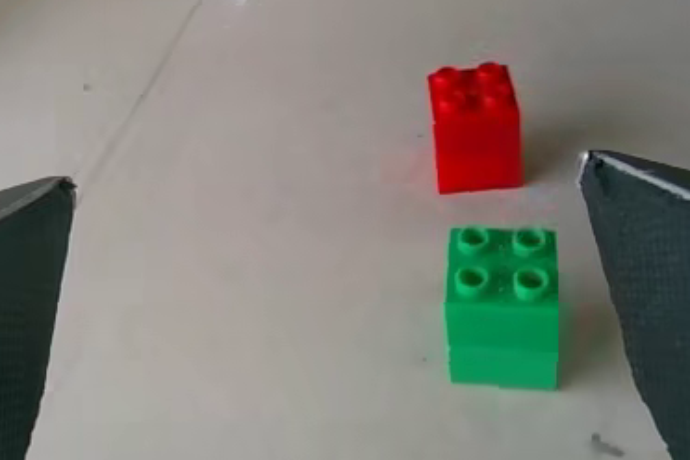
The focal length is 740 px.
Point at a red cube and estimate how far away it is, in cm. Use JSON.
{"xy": [473, 102], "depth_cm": 27.7}
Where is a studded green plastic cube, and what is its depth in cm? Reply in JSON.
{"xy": [503, 312], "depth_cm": 20.6}
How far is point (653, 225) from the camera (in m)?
0.09
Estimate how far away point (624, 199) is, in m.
0.09
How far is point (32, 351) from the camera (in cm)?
8.3
